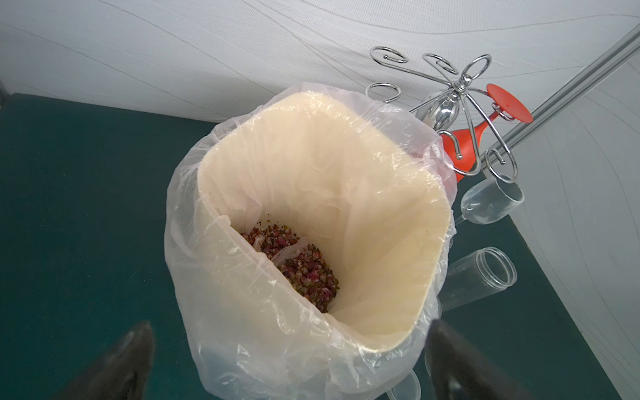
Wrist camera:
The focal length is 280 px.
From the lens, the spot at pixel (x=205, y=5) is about 39.7 cm away.
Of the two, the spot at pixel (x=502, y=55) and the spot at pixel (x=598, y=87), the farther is the spot at pixel (x=598, y=87).
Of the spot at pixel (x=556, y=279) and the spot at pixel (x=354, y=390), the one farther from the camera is the spot at pixel (x=556, y=279).
